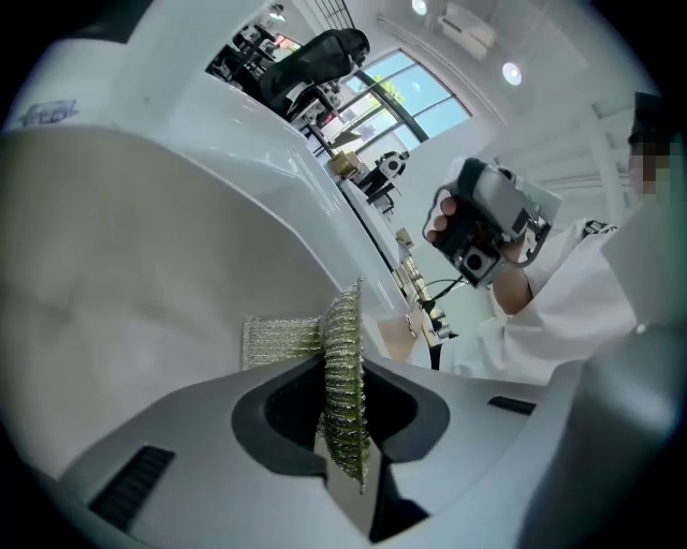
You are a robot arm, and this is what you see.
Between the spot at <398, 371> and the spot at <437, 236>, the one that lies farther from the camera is the spot at <437, 236>.
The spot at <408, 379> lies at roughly 68 millimeters from the camera.
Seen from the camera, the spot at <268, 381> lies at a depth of 69 millimeters.
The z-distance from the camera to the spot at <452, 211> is 125 millimeters.
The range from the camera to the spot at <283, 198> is 182 millimeters.
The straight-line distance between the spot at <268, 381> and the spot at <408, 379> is 69 millimeters.
